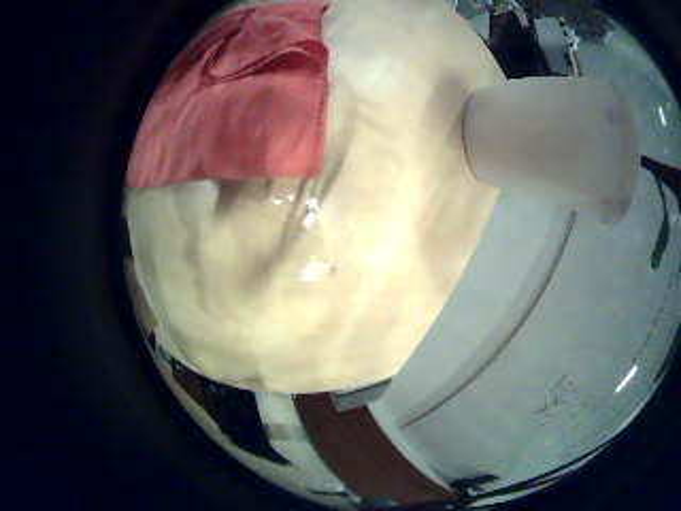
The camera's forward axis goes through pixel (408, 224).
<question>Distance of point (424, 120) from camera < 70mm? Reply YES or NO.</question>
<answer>NO.</answer>
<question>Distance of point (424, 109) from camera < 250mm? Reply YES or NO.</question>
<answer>YES.</answer>
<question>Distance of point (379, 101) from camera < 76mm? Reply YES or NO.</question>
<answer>NO.</answer>
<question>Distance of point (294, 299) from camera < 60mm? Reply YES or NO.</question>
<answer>NO.</answer>
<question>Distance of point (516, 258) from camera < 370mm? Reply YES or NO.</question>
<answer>NO.</answer>
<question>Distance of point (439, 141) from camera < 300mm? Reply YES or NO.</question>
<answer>YES.</answer>
